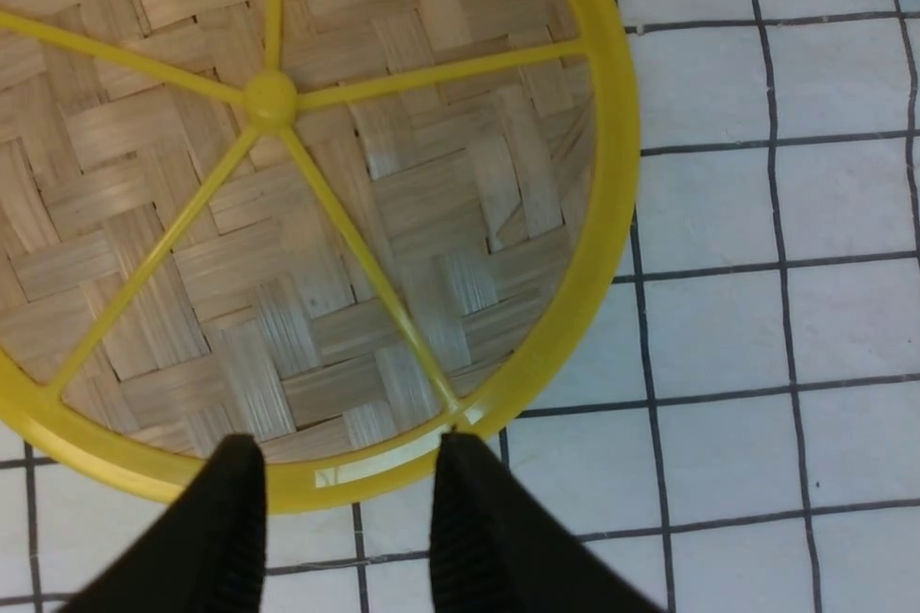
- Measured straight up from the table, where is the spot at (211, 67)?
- About 3.2 centimeters
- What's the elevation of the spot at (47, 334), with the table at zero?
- About 2.1 centimeters
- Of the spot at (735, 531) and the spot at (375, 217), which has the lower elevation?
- The spot at (735, 531)
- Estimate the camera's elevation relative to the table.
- About 25.3 centimeters
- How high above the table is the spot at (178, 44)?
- About 3.1 centimeters
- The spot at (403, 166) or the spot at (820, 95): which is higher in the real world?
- The spot at (403, 166)
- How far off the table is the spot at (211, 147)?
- About 3.3 centimeters
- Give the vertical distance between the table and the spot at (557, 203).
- About 1.9 centimeters
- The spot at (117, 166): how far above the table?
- About 2.9 centimeters
